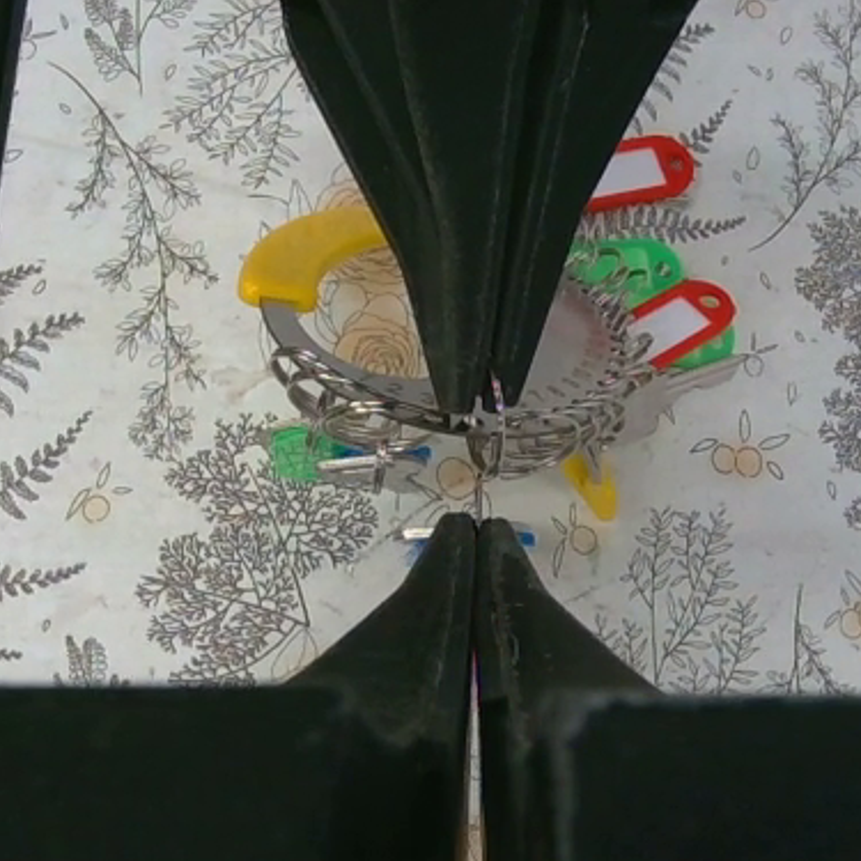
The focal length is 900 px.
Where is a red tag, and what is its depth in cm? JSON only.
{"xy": [689, 313], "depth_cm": 27.2}
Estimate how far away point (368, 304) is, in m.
0.27
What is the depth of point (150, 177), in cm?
27.1
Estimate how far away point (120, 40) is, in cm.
27.9
